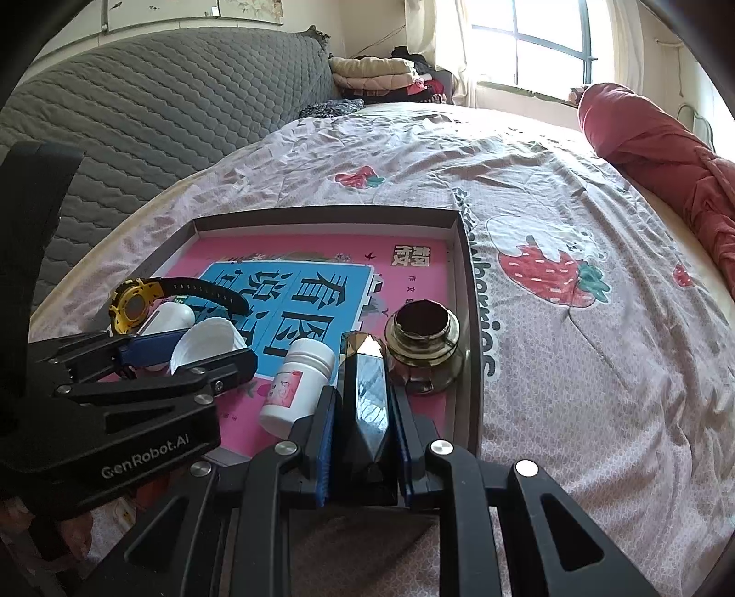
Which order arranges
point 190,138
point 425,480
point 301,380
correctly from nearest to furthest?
point 425,480 → point 301,380 → point 190,138

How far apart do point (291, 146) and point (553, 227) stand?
546 mm

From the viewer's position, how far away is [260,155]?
49.3 centimetres

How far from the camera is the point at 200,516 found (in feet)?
0.15

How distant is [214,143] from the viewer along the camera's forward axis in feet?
2.09

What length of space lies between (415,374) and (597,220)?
34.7 centimetres

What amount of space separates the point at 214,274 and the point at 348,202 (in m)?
0.18

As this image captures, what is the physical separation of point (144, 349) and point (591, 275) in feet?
1.18

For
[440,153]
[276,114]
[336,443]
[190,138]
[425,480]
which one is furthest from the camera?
[276,114]

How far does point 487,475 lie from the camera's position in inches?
2.62

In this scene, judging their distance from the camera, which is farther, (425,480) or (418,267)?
(418,267)

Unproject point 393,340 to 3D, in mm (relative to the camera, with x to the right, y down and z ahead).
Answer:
(14, 9, 132)

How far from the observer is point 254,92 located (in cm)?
71.8

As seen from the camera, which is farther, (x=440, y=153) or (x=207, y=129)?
(x=207, y=129)

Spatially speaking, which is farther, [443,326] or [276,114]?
[276,114]

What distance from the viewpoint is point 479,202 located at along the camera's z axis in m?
0.30

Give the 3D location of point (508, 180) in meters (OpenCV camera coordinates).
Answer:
(0.211, -0.207, 0.339)

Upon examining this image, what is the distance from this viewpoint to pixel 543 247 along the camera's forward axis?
9.07 inches

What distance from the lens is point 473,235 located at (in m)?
0.25

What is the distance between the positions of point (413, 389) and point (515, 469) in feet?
0.24

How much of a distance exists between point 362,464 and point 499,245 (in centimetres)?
23.2

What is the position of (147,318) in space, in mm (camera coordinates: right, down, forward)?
(-199, -3, 203)

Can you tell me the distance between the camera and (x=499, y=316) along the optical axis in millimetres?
181
